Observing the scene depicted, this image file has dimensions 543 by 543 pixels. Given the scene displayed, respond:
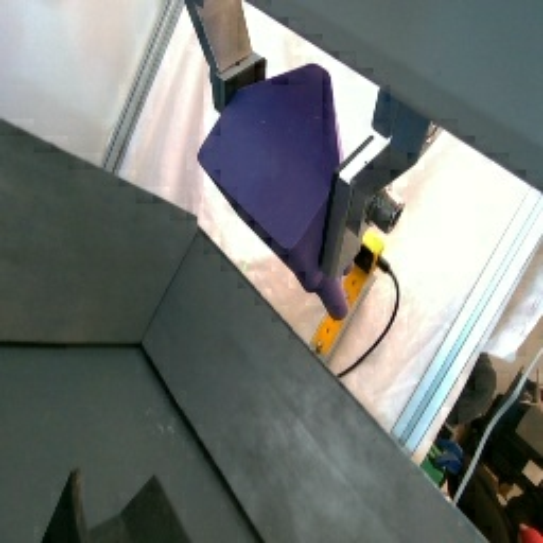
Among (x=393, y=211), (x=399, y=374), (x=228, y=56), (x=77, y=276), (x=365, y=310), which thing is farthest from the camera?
(x=365, y=310)

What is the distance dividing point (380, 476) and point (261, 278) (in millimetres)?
347

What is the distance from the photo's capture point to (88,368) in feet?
1.47

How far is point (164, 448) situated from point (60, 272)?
226mm

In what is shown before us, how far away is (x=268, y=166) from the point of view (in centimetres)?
12.4

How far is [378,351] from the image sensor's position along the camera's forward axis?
0.59 meters

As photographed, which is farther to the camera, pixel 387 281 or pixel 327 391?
pixel 387 281

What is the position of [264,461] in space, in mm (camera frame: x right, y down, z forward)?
(-1, 192, 452)

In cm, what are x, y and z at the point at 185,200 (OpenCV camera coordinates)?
(-20.3, -14.0, 84.9)

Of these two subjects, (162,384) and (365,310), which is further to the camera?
(365,310)

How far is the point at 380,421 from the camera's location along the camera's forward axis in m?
0.57

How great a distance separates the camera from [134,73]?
3.254 feet

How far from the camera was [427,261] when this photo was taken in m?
0.56

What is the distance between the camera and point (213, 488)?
43.0cm

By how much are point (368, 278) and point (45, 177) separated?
1.624ft

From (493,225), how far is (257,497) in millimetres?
468

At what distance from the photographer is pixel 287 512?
1.378 feet

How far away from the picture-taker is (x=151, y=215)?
1.936 feet

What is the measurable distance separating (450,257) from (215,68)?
1.735ft

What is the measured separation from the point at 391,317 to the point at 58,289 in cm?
52.3

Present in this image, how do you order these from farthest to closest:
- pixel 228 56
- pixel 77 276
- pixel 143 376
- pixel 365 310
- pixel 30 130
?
pixel 30 130
pixel 365 310
pixel 143 376
pixel 77 276
pixel 228 56

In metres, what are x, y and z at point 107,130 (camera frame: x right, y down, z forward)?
(-0.480, -0.326, 1.001)
